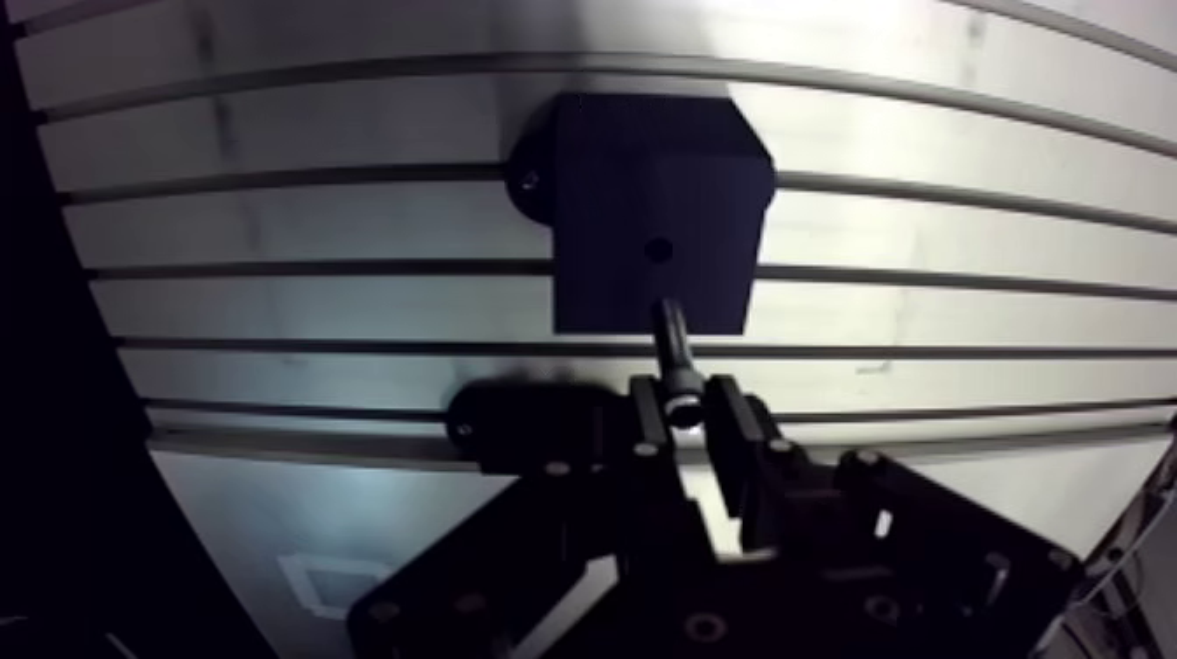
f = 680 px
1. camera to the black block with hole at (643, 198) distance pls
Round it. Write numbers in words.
Twenty-two centimetres.
